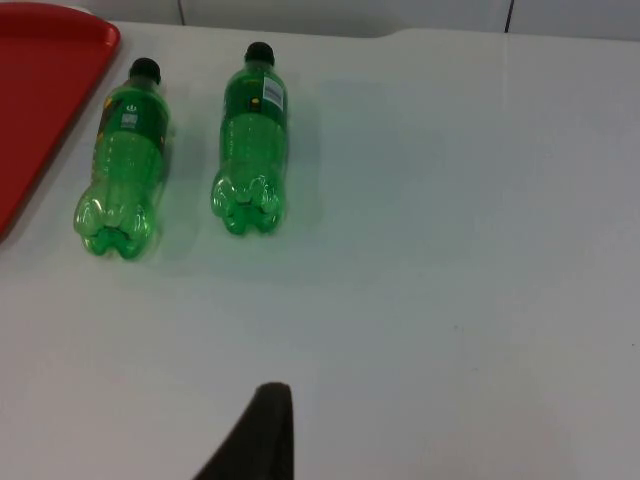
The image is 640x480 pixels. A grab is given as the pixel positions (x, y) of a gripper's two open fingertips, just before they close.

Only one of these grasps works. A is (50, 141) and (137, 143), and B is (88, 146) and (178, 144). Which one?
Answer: B

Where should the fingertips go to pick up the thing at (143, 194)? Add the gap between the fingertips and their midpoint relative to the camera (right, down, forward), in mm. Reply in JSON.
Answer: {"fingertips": [[93, 141], [176, 139]], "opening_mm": 75, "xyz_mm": [-168, -107, 560]}

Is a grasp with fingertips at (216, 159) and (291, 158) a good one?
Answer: Yes

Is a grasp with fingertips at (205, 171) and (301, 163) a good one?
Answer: Yes

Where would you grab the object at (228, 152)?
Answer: [[210, 146], [298, 144]]

